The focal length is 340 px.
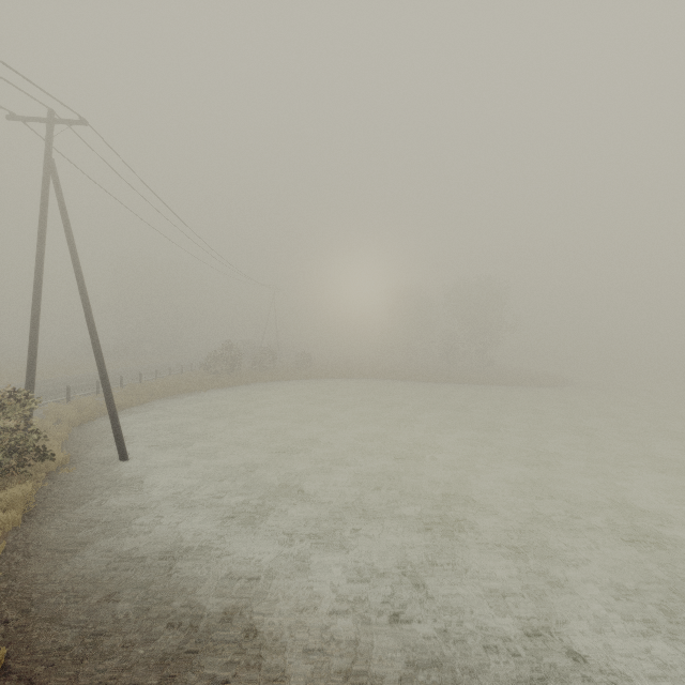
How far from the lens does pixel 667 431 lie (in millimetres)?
21000

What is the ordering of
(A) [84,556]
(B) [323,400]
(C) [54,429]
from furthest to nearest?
(B) [323,400]
(C) [54,429]
(A) [84,556]

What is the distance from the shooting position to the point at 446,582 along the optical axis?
22.9 feet

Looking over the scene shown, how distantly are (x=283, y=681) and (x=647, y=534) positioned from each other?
33.7ft

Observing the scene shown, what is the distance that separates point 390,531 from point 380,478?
3385mm

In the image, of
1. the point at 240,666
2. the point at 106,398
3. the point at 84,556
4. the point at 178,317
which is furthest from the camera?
the point at 178,317

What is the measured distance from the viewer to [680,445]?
1823 centimetres

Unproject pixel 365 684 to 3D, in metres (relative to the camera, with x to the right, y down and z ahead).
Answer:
(0.32, 4.75, 4.76)

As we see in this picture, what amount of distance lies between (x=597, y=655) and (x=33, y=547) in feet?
35.6

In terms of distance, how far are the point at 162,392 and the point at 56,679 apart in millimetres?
21751

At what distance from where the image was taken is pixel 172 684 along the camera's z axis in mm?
4621

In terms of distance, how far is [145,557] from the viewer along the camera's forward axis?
723cm

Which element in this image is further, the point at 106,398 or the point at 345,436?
the point at 345,436

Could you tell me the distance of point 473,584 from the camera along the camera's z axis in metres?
6.97

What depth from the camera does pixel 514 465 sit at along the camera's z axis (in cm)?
1432

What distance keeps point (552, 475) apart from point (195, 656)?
13298 millimetres

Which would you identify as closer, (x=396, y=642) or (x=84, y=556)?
(x=396, y=642)

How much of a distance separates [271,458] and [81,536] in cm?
660

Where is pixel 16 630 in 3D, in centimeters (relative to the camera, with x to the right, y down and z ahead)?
(-504, 446, 530)

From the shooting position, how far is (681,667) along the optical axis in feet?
17.6

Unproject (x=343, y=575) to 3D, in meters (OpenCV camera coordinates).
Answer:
(0.01, 4.77, 7.02)

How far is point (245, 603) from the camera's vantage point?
20.1ft

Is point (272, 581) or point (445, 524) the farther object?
point (445, 524)
